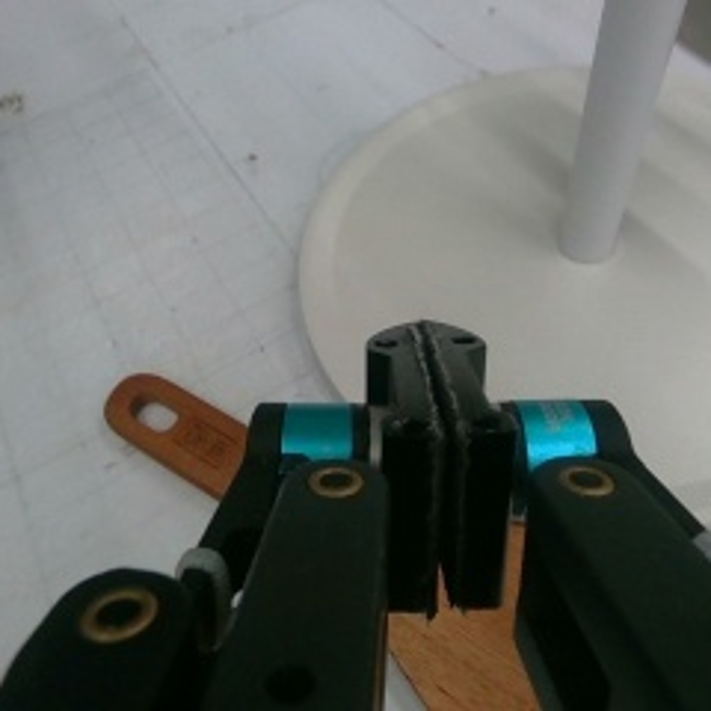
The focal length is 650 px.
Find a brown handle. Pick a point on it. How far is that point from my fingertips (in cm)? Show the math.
Where the fingertips would meet: at (404, 391), depth ≈ 11.2 cm
Brown handle: at (197, 448), depth ≈ 20.7 cm
Forward = object depth − fingertip depth = 20.7 − 11.2 = 9.5 cm
Right of the fingertips ≈ -5.9 cm
Down from the fingertips ≈ 2.4 cm
Straight-line distance = √(forward² + right² + down²) = √(9.5² + (-5.9)² + 2.4²) = 11.4 cm
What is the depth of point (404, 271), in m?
0.235
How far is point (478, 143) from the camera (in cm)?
26.7
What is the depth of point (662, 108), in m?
0.264
